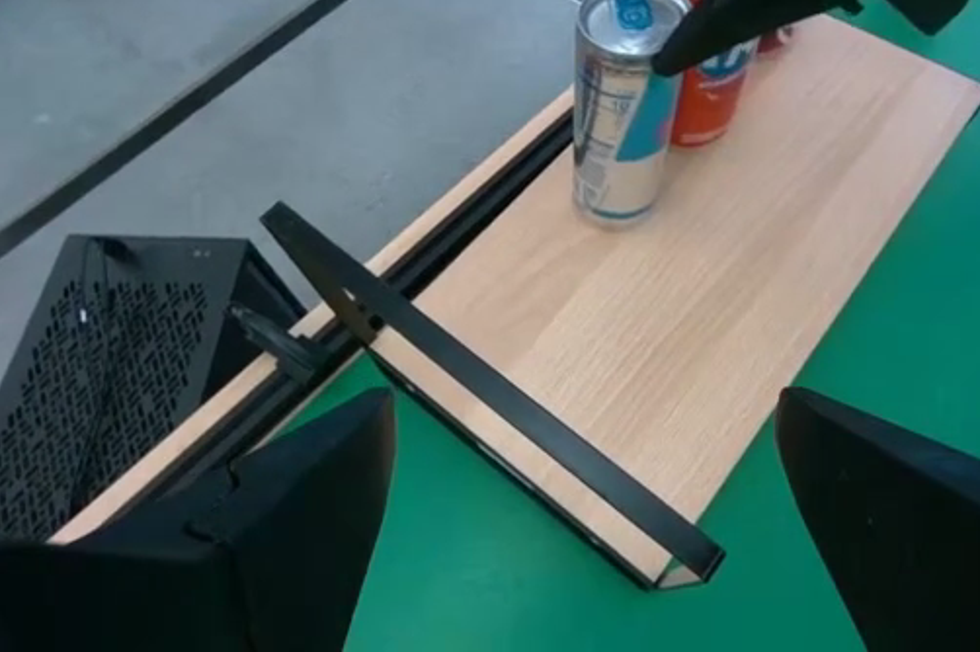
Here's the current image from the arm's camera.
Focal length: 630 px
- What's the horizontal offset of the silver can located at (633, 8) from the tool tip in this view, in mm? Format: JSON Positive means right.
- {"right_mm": 38}
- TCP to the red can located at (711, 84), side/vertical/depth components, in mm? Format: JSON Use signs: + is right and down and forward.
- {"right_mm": 96, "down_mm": -52, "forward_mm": 300}
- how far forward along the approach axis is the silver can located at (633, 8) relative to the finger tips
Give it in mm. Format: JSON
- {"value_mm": 233}
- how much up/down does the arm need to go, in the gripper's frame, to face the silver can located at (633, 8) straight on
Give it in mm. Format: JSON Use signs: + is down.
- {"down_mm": -87}
